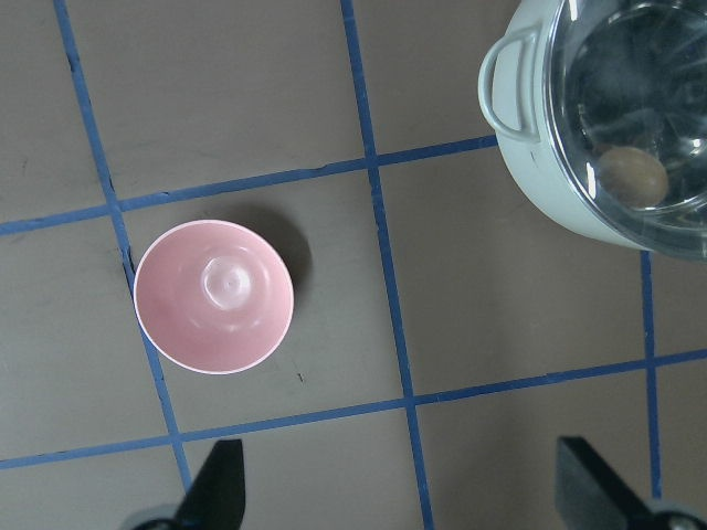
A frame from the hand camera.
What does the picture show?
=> It shows a pink bowl and a white pot with a clear lid on a brownish surface with blue grid lines, seen from above a gripper.
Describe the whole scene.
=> A pink bowl sits on a brownish surface marked with a grid of blue lines. At the upper right is a white pot with a clear lid, and a round brownish thing shows through the lid. Two dark gripper fingers reach in from the bottom edge.
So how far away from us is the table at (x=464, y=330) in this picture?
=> 49.1 centimeters
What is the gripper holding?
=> Nothing
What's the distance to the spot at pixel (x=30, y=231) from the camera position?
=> 47.1 centimeters
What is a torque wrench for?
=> It tightens a bolt or nut to a chosen amount of turning force.
